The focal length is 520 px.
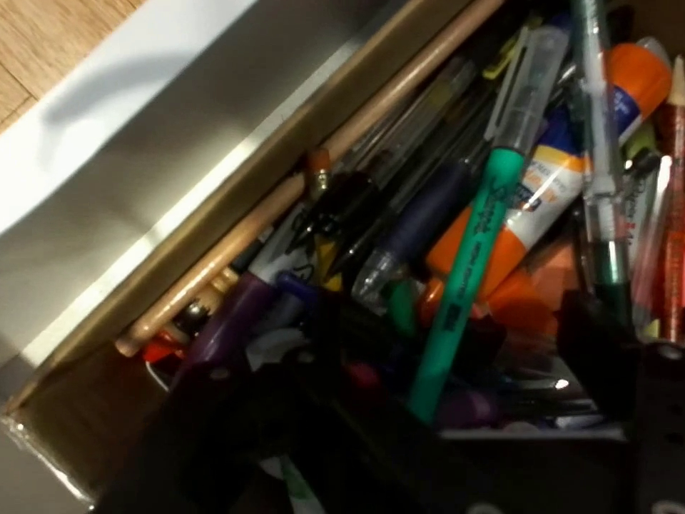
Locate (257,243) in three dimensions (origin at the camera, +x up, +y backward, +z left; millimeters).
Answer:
(5, -188, 30)

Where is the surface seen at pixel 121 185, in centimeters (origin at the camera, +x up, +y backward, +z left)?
(2.1, -15.7, 6.5)

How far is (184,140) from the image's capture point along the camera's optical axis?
0.170 meters

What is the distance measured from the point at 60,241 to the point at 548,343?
0.514 ft

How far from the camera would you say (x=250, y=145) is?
0.239 meters

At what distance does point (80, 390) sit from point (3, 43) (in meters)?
0.518

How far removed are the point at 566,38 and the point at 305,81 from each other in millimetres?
116

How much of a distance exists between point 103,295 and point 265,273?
96mm

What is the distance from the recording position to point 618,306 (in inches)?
6.55

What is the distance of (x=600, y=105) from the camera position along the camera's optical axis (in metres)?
0.161

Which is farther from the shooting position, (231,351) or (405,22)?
(231,351)

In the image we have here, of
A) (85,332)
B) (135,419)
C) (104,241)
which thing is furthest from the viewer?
(104,241)

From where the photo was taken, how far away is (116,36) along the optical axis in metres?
0.122

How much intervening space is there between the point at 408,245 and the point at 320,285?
3.2cm

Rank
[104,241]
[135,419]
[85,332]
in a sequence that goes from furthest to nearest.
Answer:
[104,241], [135,419], [85,332]

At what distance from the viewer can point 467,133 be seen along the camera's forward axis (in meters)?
0.177

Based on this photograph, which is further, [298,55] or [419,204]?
[298,55]

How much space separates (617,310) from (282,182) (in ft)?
0.389

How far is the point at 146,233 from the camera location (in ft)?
0.767

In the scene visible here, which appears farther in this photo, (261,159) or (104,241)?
(104,241)

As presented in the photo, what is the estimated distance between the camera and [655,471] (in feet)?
0.245

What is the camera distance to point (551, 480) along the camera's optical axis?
0.084 metres

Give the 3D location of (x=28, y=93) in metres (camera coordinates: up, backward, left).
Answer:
(0.164, -0.536, 0.315)
